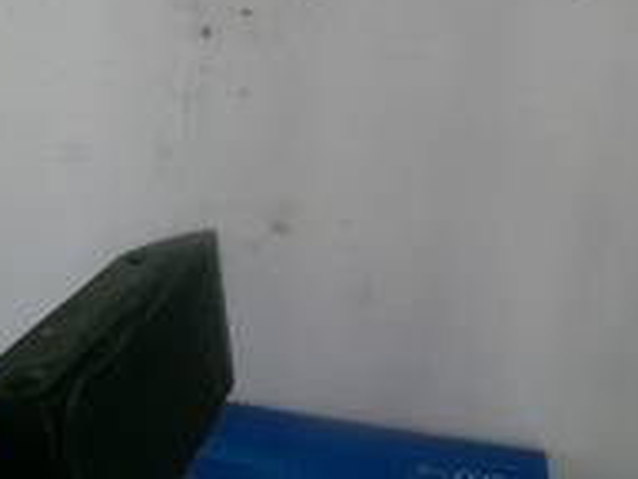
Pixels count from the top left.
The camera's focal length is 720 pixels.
dist the surface at [500, 164] to the surface at [191, 111]: 0.117 m.
the surface at [197, 217] depth from viewpoint: 0.291 m.
the surface at [626, 191] camera distance: 0.250 m.
sensor-to-surface at [121, 317] distance: 0.077 m.
point-to-point distance the surface at [260, 187]–the surface at [121, 317]: 0.206 m.
camera-nearest of the surface at [181, 357] and the surface at [500, 164]: The surface at [181, 357].
